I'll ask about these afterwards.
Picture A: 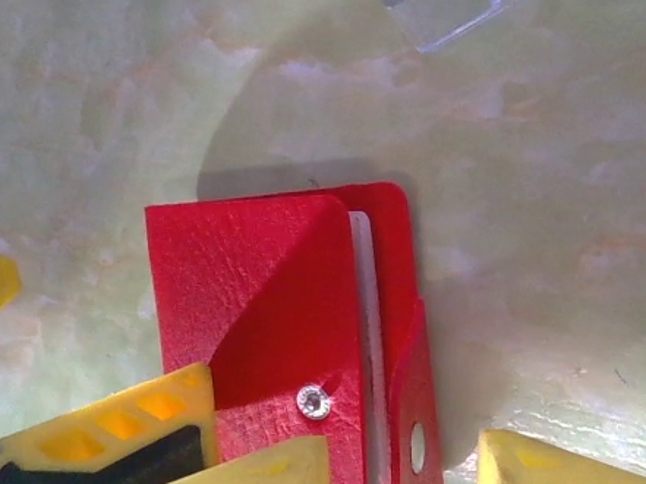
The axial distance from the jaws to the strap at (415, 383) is 4.2 cm.
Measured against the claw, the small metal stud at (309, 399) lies left.
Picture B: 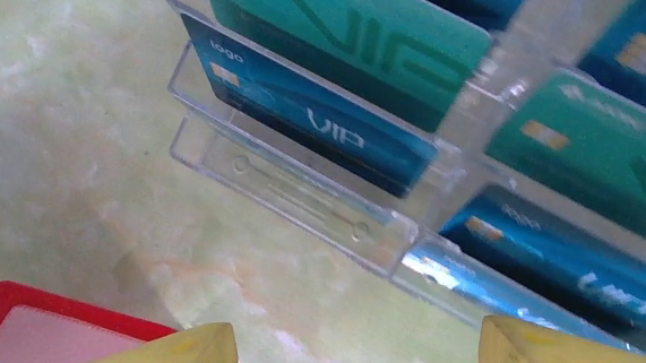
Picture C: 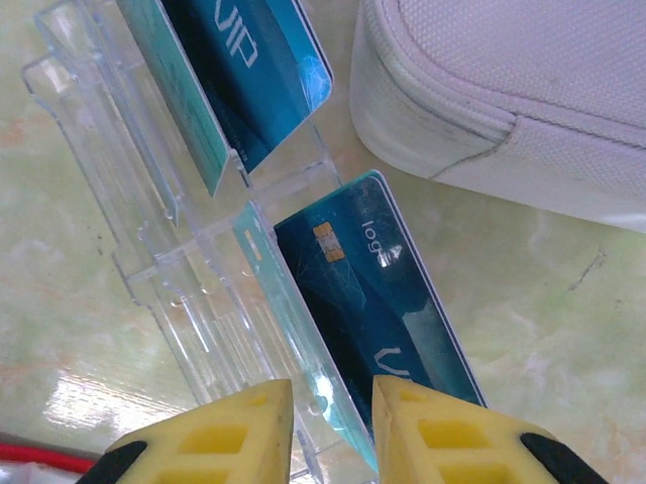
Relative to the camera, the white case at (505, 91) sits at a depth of 11.1 cm.
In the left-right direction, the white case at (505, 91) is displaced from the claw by 4.9 cm to the right.
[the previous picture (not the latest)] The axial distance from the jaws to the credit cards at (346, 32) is 5.6 cm.
